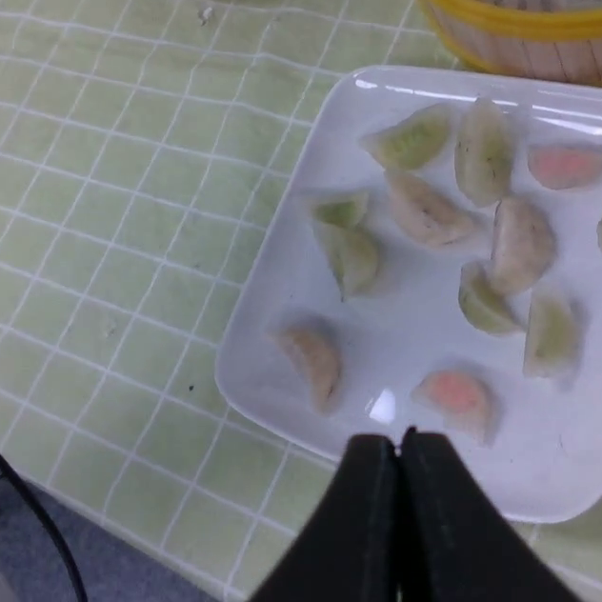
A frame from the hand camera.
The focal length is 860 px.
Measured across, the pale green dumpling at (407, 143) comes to 2.9 centimetres.
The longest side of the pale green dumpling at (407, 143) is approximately 4.9 centimetres.
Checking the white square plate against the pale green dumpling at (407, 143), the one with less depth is the white square plate.
